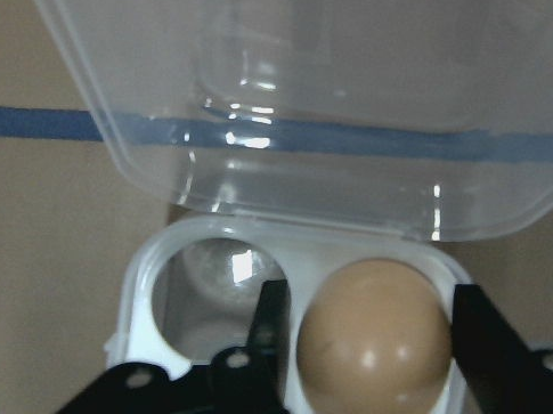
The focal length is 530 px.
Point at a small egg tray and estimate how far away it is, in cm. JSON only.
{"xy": [309, 251], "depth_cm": 15.4}
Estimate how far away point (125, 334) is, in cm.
15.8
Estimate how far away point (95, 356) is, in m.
0.187
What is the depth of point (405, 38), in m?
0.179
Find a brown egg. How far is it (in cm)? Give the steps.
Location: (375, 356)
Endpoints: (299, 336), (449, 336)
Size in the image = 449 - 299 = 150 px
Actual size ≈ 3.9 cm
Depth = focal length × actual size / size in the image = 530 × 3.9 / 150 = 13.8 cm
